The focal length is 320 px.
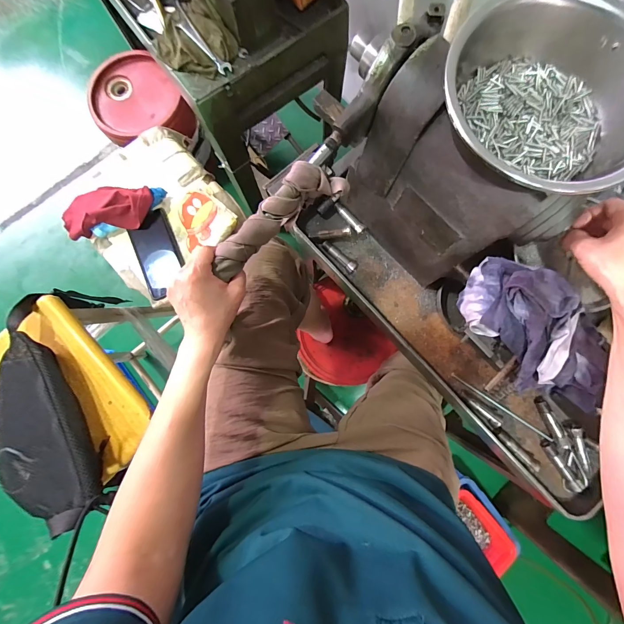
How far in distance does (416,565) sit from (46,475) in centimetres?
53.8

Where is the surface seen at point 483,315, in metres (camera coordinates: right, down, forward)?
(0.192, 0.003, 0.352)

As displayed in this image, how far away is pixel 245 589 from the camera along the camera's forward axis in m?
0.226

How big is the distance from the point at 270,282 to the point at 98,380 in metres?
0.342

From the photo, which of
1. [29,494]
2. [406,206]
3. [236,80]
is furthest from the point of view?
[236,80]

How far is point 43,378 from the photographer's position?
1.619ft

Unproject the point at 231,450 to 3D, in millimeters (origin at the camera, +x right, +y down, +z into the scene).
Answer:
(-99, 170, 402)

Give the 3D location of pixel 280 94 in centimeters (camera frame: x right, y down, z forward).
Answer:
(-7.2, -50.6, 72.2)

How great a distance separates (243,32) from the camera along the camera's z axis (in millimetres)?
569

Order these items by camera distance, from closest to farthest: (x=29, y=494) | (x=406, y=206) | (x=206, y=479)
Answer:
(x=206, y=479) → (x=406, y=206) → (x=29, y=494)

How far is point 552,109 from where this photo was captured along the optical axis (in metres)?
0.290

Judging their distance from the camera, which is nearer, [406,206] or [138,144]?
[406,206]

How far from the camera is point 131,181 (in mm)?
610

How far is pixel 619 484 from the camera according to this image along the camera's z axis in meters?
0.265

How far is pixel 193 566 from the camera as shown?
12.48 inches

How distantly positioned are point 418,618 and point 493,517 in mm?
1071

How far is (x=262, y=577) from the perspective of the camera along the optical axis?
231mm

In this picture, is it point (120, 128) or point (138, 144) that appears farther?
point (120, 128)

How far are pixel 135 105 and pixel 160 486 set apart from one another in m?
1.173

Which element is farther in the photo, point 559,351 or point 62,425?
point 62,425

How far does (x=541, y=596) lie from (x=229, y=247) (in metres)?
1.434

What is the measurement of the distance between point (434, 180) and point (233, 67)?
1.603 feet

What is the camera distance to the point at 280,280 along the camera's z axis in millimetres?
464
